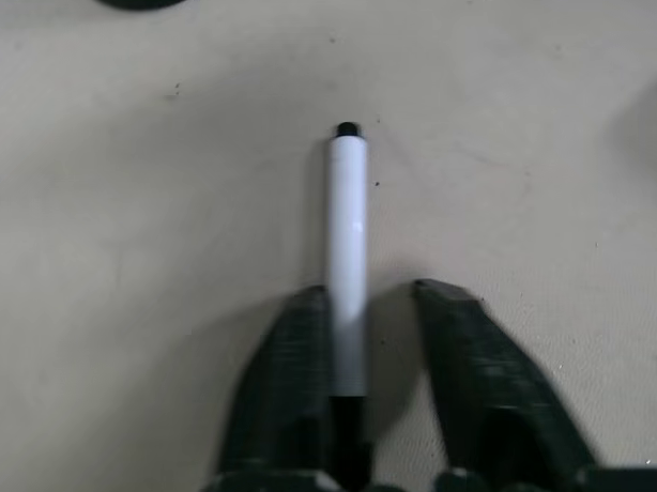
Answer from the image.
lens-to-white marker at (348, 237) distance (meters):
0.11
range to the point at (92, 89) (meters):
0.13
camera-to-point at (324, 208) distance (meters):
0.11
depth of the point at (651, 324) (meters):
0.10
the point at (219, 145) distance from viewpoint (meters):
0.12
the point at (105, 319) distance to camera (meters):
0.11
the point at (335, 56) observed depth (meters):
0.13
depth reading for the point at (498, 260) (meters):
0.11
